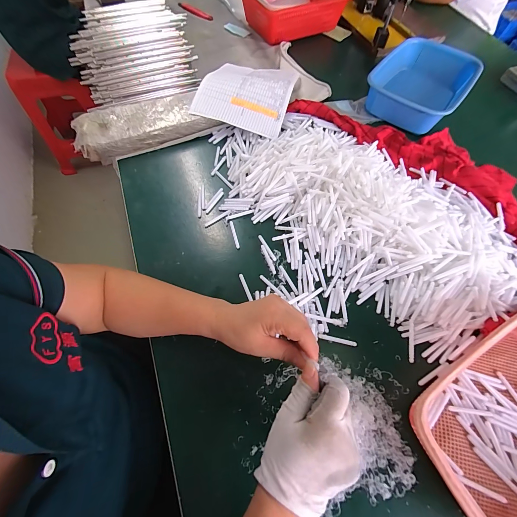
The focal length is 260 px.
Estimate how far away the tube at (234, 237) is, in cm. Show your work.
Endpoints: (230, 221), (238, 249)
Real size ≈ 5.6 cm
Size in the image = sqrt((238 - 230)^2 + (249 - 221)^2) = 29 px
Depth = focal length * real size / size in the image = 260 * 5.6 / 29 = 50.2 cm
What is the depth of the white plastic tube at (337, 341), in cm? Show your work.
Endpoints: (318, 335), (356, 345)
Real size ≈ 6.3 cm
Size in the image = sqrt((356 - 318)^2 + (345 - 335)^2) = 39 px
Depth = focal length * real size / size in the image = 260 * 6.3 / 39 = 42.0 cm
